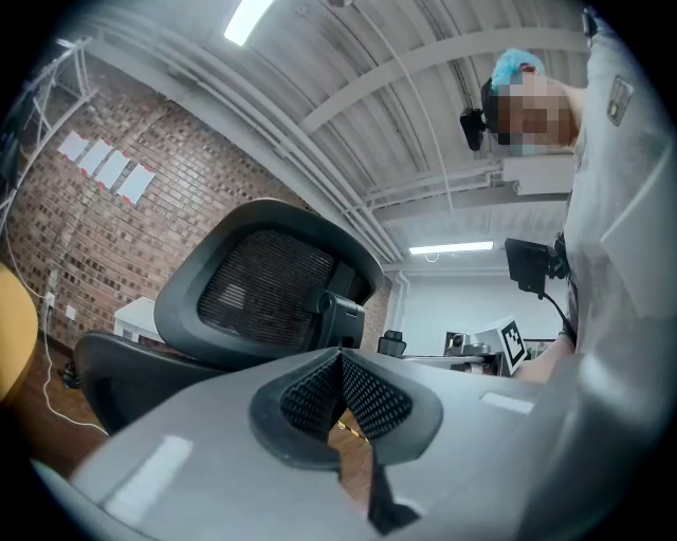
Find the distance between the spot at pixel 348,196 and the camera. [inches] 79.6 in
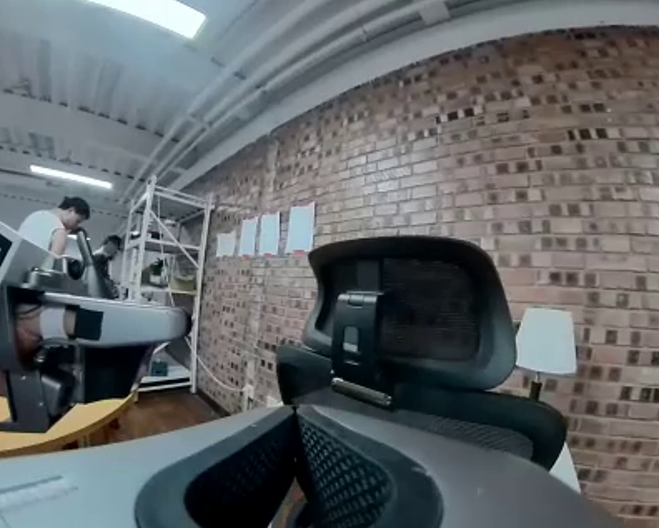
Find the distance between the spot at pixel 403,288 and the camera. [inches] 12.1 in
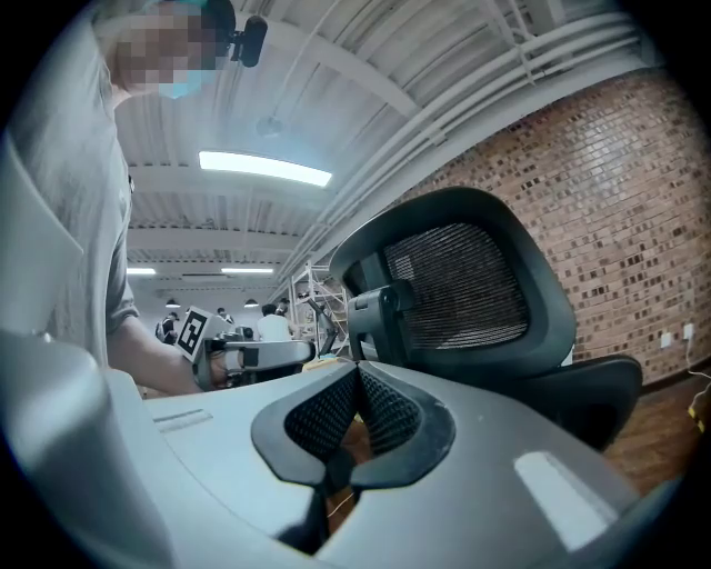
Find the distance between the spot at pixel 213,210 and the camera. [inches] 80.9 in
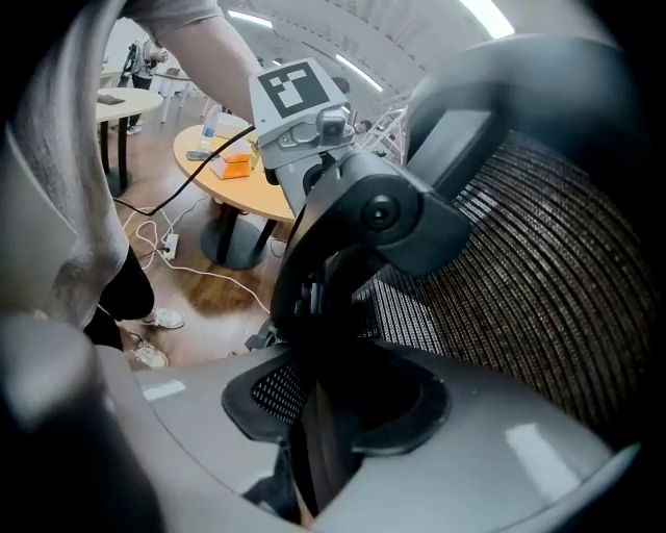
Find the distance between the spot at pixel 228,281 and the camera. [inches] 37.5 in
